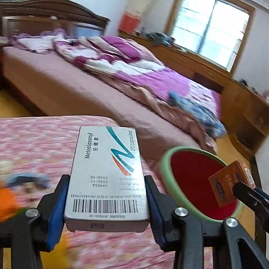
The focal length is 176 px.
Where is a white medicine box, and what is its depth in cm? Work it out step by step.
Position in the image: (108, 174)
Edge pixels: (70, 179), (144, 179)
Size in the image = 144 - 70 = 74 px
True size ≈ 4.5 cm
Depth = focal length · true size / size in the image = 176 · 4.5 / 74 = 10.7 cm
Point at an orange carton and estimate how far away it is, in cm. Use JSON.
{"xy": [229, 181], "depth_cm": 17.8}
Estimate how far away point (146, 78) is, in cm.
131.6
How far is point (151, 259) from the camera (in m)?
0.206
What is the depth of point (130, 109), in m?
0.876
